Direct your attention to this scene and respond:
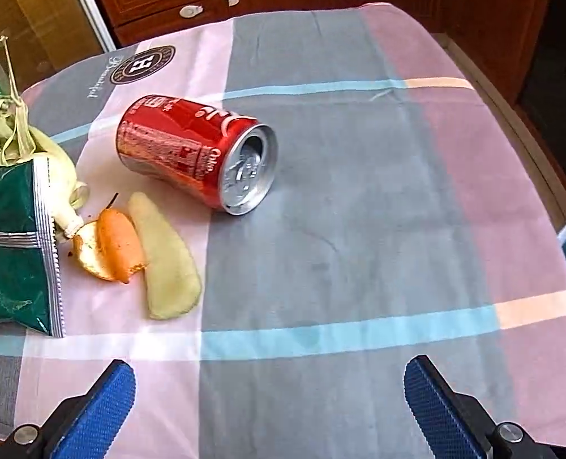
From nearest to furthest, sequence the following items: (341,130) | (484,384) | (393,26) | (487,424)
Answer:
1. (487,424)
2. (484,384)
3. (341,130)
4. (393,26)

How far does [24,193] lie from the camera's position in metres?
0.157

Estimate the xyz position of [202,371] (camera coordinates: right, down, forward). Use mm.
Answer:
(-40, 70, 159)

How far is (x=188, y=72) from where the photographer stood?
320mm

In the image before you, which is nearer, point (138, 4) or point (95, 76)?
point (95, 76)

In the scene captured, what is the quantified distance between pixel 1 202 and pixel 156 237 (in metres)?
0.103

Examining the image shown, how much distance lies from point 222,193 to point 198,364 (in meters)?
0.089

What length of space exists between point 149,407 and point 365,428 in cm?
10.7

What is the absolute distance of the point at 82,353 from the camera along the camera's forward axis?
0.169 meters

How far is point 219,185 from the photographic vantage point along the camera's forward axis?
17.4cm

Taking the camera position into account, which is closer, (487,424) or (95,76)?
(487,424)

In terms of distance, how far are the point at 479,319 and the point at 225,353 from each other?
0.134 meters

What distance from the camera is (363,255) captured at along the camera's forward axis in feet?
0.609

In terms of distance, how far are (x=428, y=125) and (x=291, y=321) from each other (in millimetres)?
179

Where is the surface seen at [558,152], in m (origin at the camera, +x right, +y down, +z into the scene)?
(0.725, -0.225, 0.688)

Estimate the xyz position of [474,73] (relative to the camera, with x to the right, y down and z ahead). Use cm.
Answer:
(69.1, -58.4, 103.2)

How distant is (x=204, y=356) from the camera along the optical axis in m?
0.163

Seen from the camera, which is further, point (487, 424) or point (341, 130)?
point (341, 130)

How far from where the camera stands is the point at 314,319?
16.9 centimetres

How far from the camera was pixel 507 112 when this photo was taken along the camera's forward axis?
0.889m

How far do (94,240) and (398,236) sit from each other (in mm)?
180

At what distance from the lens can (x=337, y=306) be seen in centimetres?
17.1

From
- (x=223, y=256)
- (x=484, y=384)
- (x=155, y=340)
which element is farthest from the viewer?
(x=223, y=256)
